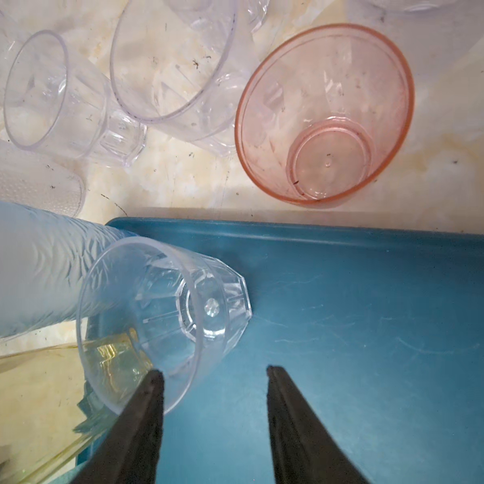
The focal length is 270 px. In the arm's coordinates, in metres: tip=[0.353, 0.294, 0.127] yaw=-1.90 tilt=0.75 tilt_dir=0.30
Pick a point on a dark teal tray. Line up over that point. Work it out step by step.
Dark teal tray: pixel (409, 313)
Spot straight below the gripper: (288, 335)
Error right in the image ≈ 0.071 m
Error up in the image ≈ 0.019 m
Image right, in the arm's axes = (cos(yaw), sin(yaw)) = (cos(-1.90), sin(-1.90)) = (-0.323, -0.946)
Image up, in the arm's axes = (-sin(yaw), cos(yaw)) = (0.946, -0.323)
Move = error right × image right + error up × image up = 0.071 × (-0.323, -0.946) + 0.019 × (0.946, -0.323) = (-0.005, -0.073) m
New position = tip + move = (0.353, 0.294) + (-0.005, -0.073) = (0.348, 0.221) m
Length of the move = √((-0.005)² + (-0.073)²) = 0.073 m
Lined up to begin with (within 0.02 m)? 0.073 ≥ 0.02, so no
